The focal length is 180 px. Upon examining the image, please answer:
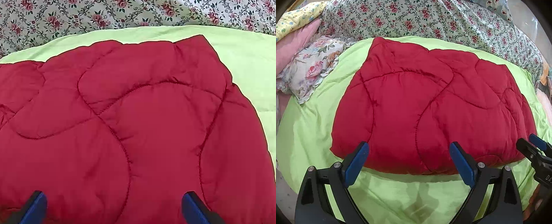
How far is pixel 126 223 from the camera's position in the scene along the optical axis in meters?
0.117

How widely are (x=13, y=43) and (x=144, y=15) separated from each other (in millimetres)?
462

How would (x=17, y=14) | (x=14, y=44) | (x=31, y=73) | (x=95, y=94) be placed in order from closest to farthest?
(x=95, y=94) < (x=31, y=73) < (x=17, y=14) < (x=14, y=44)

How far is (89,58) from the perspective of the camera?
0.262 meters

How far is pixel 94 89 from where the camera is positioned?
202mm

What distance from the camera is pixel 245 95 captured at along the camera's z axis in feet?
0.976

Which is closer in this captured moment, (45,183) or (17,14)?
(45,183)

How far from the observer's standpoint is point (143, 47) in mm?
258

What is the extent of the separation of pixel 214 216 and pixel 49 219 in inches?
5.13

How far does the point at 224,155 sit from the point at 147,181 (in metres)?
0.074

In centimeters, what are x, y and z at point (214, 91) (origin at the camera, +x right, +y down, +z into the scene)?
(8.9, -2.6, 19.5)

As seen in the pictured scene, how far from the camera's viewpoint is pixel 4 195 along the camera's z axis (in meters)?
0.126

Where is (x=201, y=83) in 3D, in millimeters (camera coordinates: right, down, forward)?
(75, -35, 204)

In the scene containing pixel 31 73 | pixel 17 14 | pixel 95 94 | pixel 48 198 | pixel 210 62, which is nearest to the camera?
pixel 48 198

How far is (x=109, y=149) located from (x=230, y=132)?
0.117 m

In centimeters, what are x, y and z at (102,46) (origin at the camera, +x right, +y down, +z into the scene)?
(-5.4, -10.9, 27.9)

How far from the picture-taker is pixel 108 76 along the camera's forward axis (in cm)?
21.5

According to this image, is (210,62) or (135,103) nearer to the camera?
(135,103)

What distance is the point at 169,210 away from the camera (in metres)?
0.119

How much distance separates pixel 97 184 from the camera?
13.2 cm

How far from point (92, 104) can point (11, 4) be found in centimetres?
54.8

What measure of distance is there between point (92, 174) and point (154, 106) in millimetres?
88
